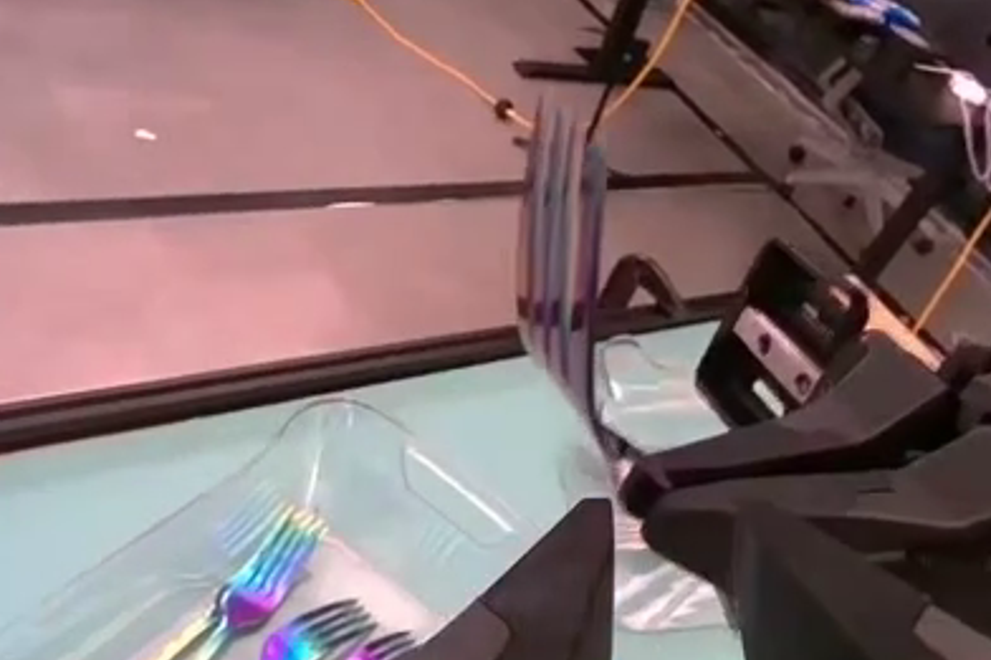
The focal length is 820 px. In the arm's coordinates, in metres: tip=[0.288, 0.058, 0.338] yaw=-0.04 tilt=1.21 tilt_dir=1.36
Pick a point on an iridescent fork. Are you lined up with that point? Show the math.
Iridescent fork: at (251, 595)
Where the gripper would land, going straight down: below the picture
Error right in the picture ~ -0.061 m
Error up in the picture ~ 0.172 m
Picture right, in the arm's axes = (cos(yaw), sin(yaw)) = (cos(-0.04), sin(-0.04)) = (0.999, -0.040)
Picture up, in the arm's axes = (-sin(yaw), cos(yaw)) = (0.040, 0.999)
Move = error right * picture right + error up * picture up = -0.061 * (0.999, -0.040) + 0.172 * (0.040, 0.999) = (-0.054, 0.174) m
New position = tip + move = (0.288, 0.058) + (-0.054, 0.174) = (0.234, 0.232) m
Distance to move = sqrt((-0.054)**2 + 0.174**2) = 0.182 m
Lined up (within 0.02 m)? 0.182 >= 0.02, so no
